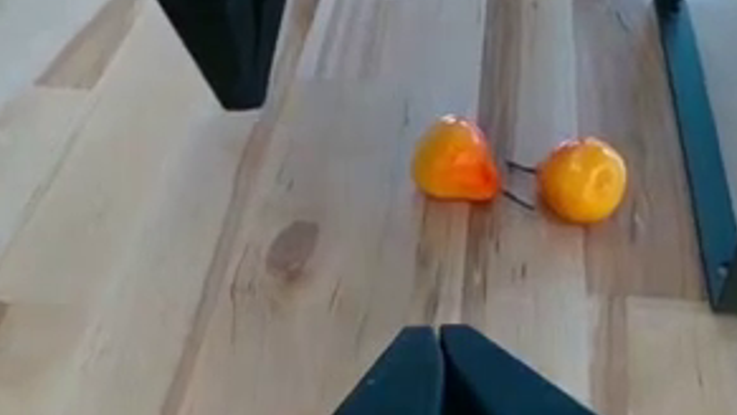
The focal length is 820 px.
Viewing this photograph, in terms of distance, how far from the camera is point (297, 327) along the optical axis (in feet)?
0.946

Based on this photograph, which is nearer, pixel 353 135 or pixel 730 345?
pixel 730 345

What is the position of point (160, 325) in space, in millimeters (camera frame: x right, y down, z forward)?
(-73, 41, 291)

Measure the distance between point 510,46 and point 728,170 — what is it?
120 millimetres

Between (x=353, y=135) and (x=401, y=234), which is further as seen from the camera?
(x=353, y=135)

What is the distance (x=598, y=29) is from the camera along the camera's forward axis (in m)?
0.409

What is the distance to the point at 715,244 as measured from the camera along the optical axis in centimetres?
30.3

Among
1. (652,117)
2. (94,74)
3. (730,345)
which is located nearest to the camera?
(730,345)

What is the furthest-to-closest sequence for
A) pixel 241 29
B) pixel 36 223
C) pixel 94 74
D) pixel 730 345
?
pixel 94 74 → pixel 36 223 → pixel 730 345 → pixel 241 29

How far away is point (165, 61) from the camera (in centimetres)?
40.3

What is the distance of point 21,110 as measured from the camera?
0.382 metres

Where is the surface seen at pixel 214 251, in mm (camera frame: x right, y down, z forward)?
(-59, 17, 315)

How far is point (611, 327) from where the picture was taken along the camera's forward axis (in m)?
0.283

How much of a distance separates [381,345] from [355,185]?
7.9cm

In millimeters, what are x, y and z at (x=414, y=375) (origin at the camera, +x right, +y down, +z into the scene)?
(5, 18, 87)

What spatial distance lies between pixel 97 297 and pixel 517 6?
0.255 meters

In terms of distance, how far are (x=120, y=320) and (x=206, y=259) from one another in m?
0.039

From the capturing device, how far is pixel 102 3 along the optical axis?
0.444m

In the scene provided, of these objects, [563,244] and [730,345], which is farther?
[563,244]

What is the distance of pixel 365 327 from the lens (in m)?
0.287

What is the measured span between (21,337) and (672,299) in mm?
230

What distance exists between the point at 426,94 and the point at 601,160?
0.100 m

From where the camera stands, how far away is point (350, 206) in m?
0.329
